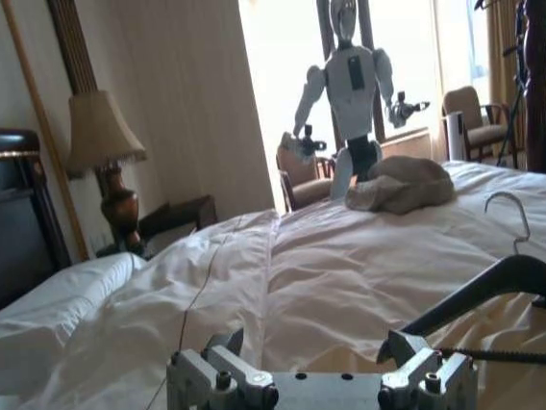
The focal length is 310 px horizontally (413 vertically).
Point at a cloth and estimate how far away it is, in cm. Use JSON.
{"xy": [403, 185], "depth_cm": 121.3}
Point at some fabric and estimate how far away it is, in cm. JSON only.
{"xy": [317, 281], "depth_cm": 81.4}
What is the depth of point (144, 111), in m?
3.18
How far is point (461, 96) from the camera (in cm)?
406.7
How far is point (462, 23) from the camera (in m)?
4.40
